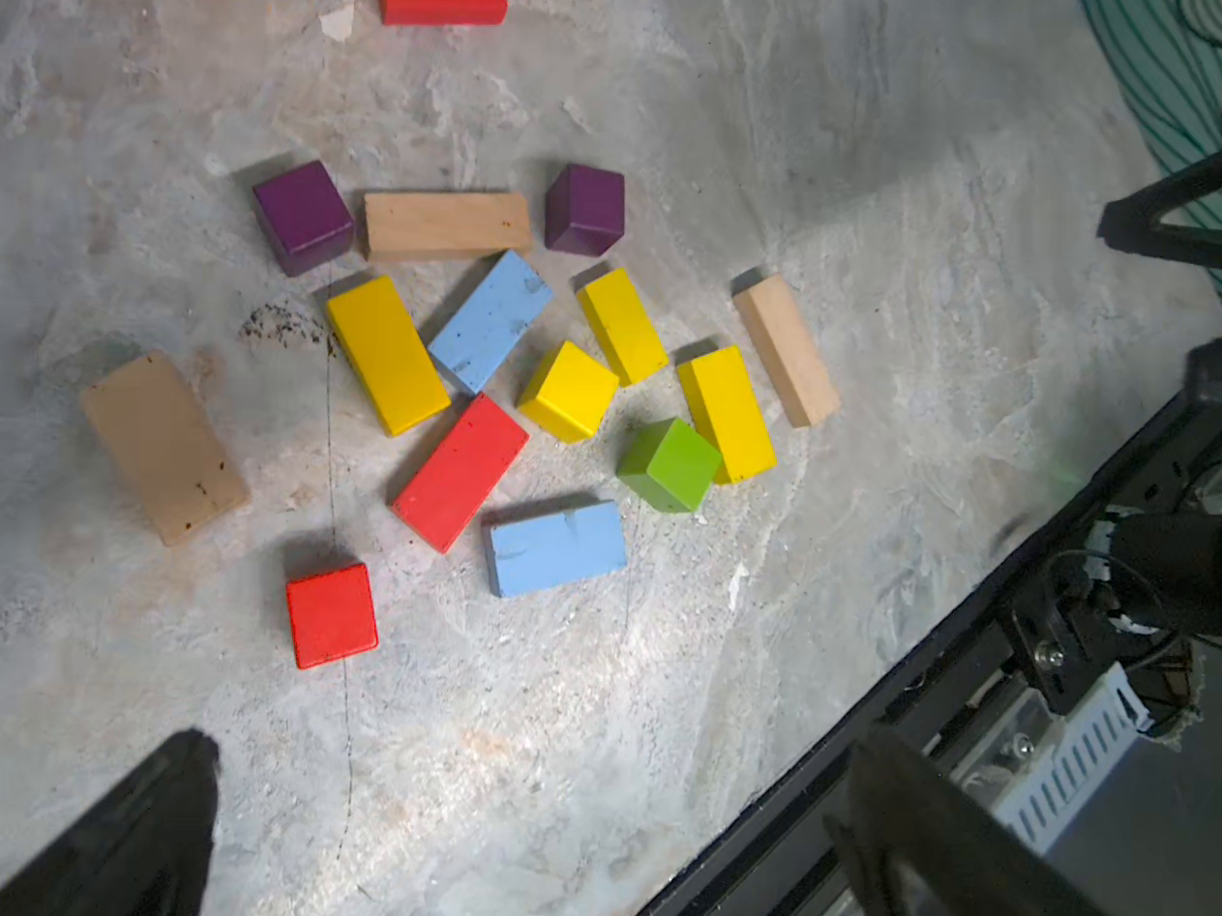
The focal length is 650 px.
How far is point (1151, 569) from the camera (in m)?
0.363
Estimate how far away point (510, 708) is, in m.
0.281
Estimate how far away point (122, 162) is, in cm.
26.4
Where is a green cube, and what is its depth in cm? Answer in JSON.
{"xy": [669, 464], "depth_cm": 29.0}
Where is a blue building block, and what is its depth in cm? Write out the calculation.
Pixel: (572, 546)
Edge pixels: (491, 564), (623, 535)
Span in the image = sqrt((623 - 491)^2 + (564 - 535)^2) = 135 px
True span ≈ 6.2 cm
Distance from the camera = focal length * true span / span in the image = 650 * 6.2 / 135 = 29.9 cm
